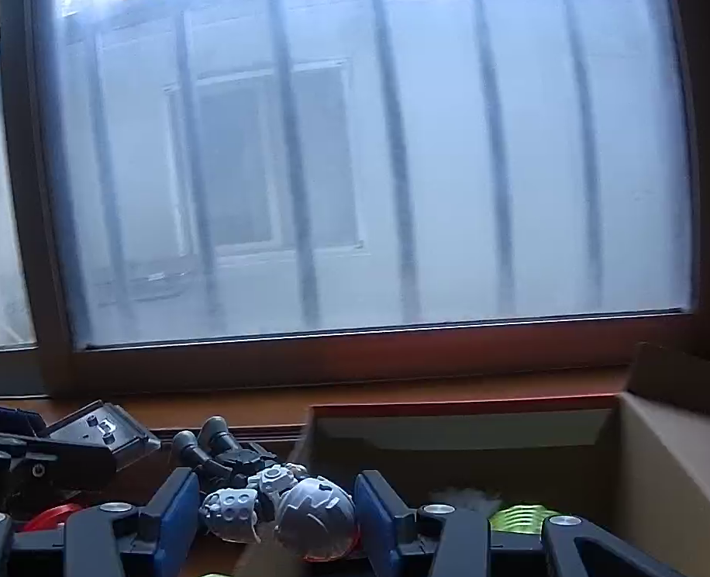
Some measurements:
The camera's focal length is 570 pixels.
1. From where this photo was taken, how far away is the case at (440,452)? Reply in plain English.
Seen from the camera, the case at (440,452) lies at a depth of 42.5 cm.
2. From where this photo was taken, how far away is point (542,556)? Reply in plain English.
Seen from the camera, point (542,556) lies at a depth of 8.2 cm.
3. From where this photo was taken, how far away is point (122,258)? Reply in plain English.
Seen from the camera, point (122,258) lies at a depth of 66.8 cm.
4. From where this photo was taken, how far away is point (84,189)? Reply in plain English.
Seen from the camera, point (84,189) lies at a depth of 59.9 cm.
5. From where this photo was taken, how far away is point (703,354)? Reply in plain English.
Seen from the camera, point (703,354) lies at a depth of 53.3 cm.
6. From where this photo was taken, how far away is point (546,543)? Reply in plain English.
Seen from the camera, point (546,543) lies at a depth of 8.2 cm.
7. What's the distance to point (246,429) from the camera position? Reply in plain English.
In this image, the depth of point (246,429) is roughly 45.9 cm.
